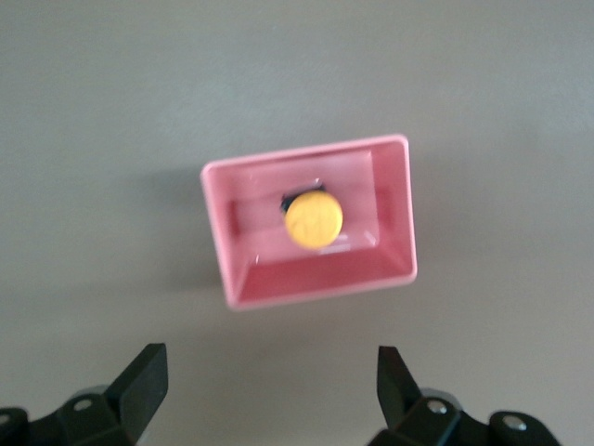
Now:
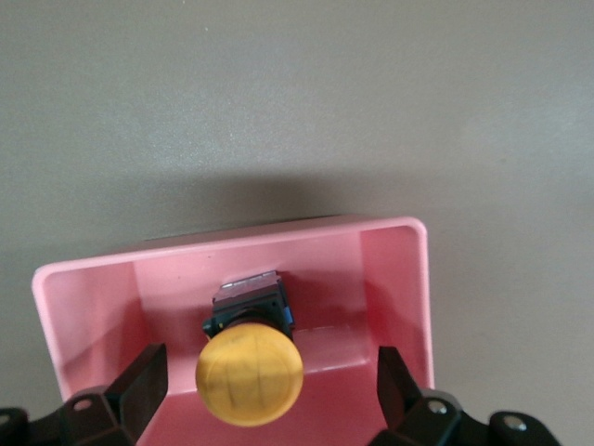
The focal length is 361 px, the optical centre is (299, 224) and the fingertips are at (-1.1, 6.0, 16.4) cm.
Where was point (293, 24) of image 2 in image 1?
[328, 22]
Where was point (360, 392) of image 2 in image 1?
[372, 257]
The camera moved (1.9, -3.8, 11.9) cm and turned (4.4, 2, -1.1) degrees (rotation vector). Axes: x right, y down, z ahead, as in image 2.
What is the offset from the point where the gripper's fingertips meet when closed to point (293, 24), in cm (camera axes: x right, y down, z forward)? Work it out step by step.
Match in image 1: (328, 22)
Lens distortion: small
Without the rotation = (328, 22) rotated by (-4.4, -2, 1.1) degrees = (318, 58)
Shift in y = 58 - 24 = 34 px
Pixels from centre = 58 - 224 = -166 px
Depth = (focal length * move down - pixels from centre * move ahead) / shift = (361 * (-3.8) - (-166) * 11.9) / 34 = (-1371.8 - (-1975.4)) / 34 = 603.6 / 34 = 17.8 cm
Right of the camera = (x - centre x) * depth / focal length = (293 - 299) * 17.8 / 361 = -0.3 cm
Down from the camera = (y - centre y) * depth / focal length = (24 - 224) * 17.8 / 361 = -9.9 cm
From the fingertips = (right, down, depth) - fingertips = (-0.3, -9.9, 17.8) - (-1.1, 6.0, 16.4) = (0.8, -15.9, 1.4) cm
Between the fingers? no
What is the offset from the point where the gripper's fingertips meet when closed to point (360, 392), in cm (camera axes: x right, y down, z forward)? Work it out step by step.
Match in image 1: (372, 257)
Lens distortion: small
Without the rotation = (372, 257) rotated by (-4.4, -2, 1.1) degrees = (359, 286)
Shift in y = 286 - 392 = -106 px
Pixels from centre = 286 - 224 = 62 px
Depth = (focal length * move down - pixels from centre * move ahead) / shift = (361 * (-3.8) - 62 * 11.9) / (-106) = (-1371.8 - 737.8) / (-106) = -2109.6 / (-106) = 19.9 cm
Right of the camera = (x - centre x) * depth / focal length = (360 - 299) * 19.9 / 361 = 3.4 cm
Down from the camera = (y - centre y) * depth / focal length = (392 - 224) * 19.9 / 361 = 9.3 cm
From the fingertips = (right, down, depth) - fingertips = (3.4, 9.3, 19.9) - (-1.1, 6.0, 16.4) = (4.5, 3.3, 3.5) cm
Between the fingers? no
